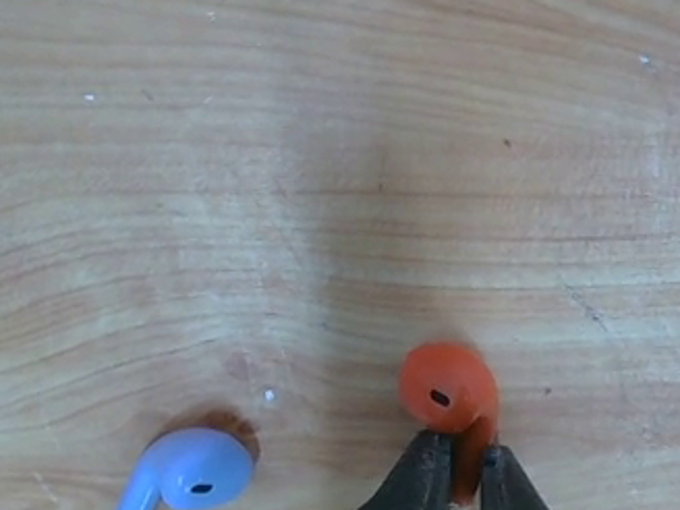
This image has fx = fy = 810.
the point at (253,314) camera depth: 14.4 centimeters.
the point at (137,133) range from camera: 13.9 centimeters.
the point at (672,343) z distance from camera: 13.9 centimeters.
depth at the point at (540,123): 13.3 centimeters.
dist the point at (390,407) to the point at (253,314): 2.9 centimeters.
